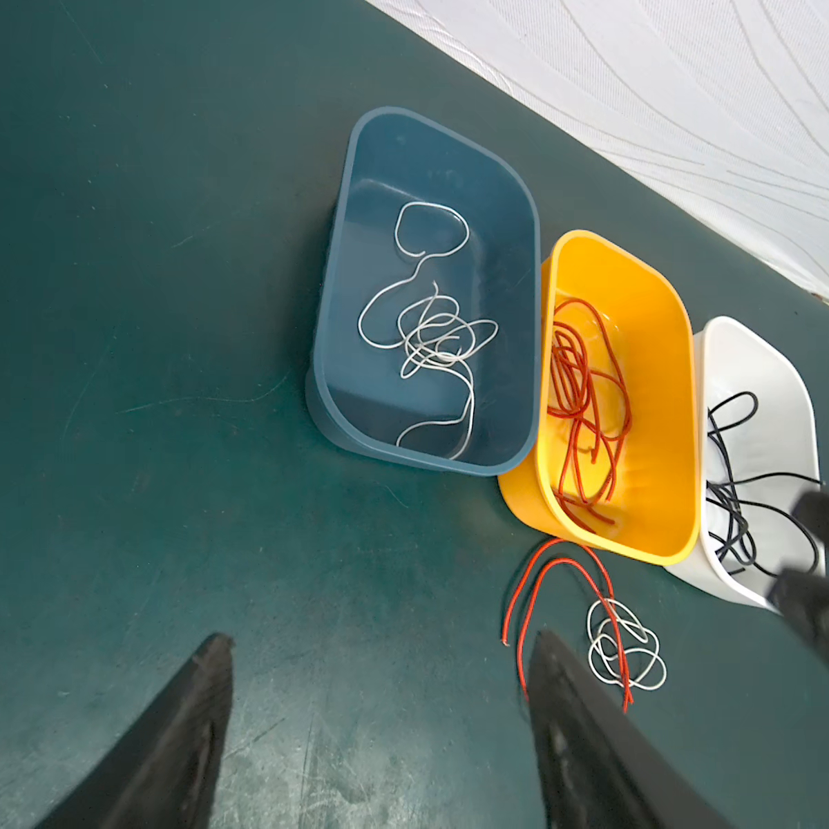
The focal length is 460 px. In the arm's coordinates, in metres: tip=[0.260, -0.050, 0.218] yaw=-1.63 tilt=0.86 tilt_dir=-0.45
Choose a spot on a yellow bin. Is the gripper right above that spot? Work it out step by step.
Yellow bin: at (655, 431)
Where the gripper would land: (238, 596)
Gap right in the picture ≈ 0.348 m
Gap up in the picture ≈ 0.123 m
Picture right, in the arm's axes = (cos(yaw), sin(yaw)) = (cos(-1.63), sin(-1.63)) = (-0.059, -0.998)
Picture up, in the arm's axes = (-sin(yaw), cos(yaw)) = (0.998, -0.059)
Move = gap right × picture right + gap up × picture up = 0.348 × (-0.059, -0.998) + 0.123 × (0.998, -0.059) = (0.102, -0.355) m
Goal = tip + move = (0.260, -0.050) + (0.102, -0.355) = (0.362, -0.405) m
Length of the move = √(0.102² + (-0.355)²) = 0.369 m
Lined up (within 0.02 m)? 0.369 ≥ 0.02, so no
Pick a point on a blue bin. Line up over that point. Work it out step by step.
Blue bin: at (501, 373)
Where the gripper would land: (238, 596)
Gap right in the picture ≈ 0.182 m
Gap up in the picture ≈ 0.150 m
Picture right, in the arm's axes = (cos(yaw), sin(yaw)) = (cos(-1.63), sin(-1.63)) = (-0.059, -0.998)
Picture up, in the arm's axes = (-sin(yaw), cos(yaw)) = (0.998, -0.059)
Move = gap right × picture right + gap up × picture up = 0.182 × (-0.059, -0.998) + 0.150 × (0.998, -0.059) = (0.139, -0.190) m
Goal = tip + move = (0.260, -0.050) + (0.139, -0.190) = (0.399, -0.240) m
Length of the move = √(0.139² + (-0.190)²) = 0.235 m
Lined up before the move (within 0.02 m)? 0.235 ≥ 0.02, so no
